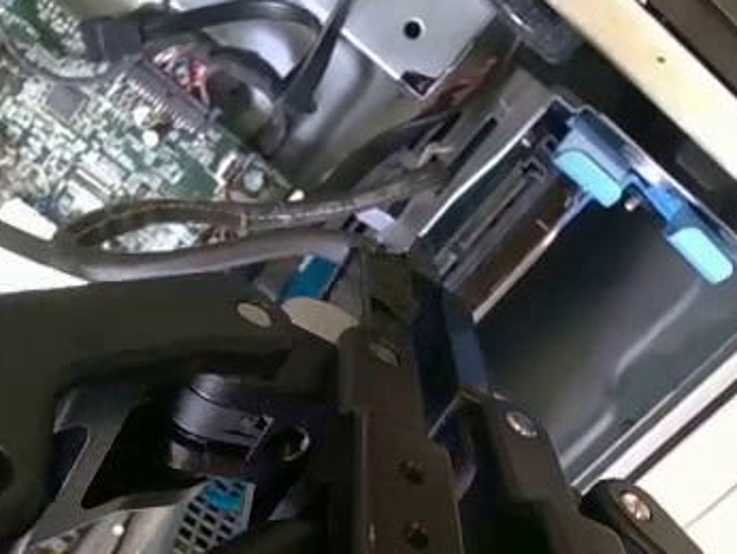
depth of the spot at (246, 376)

10.4 cm.

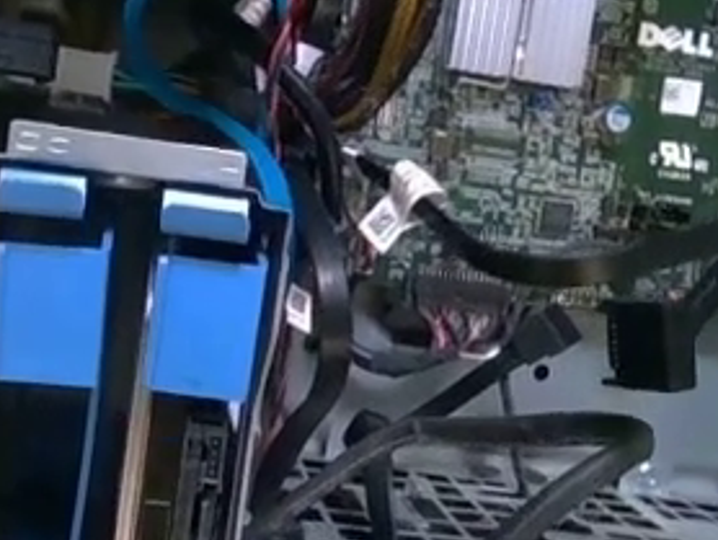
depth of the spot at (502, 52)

32.9 cm.

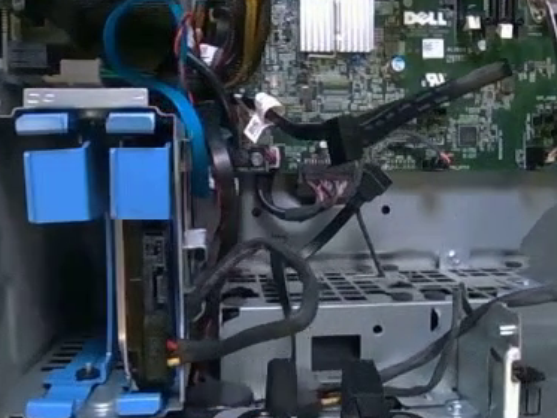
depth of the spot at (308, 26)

33.9 cm.

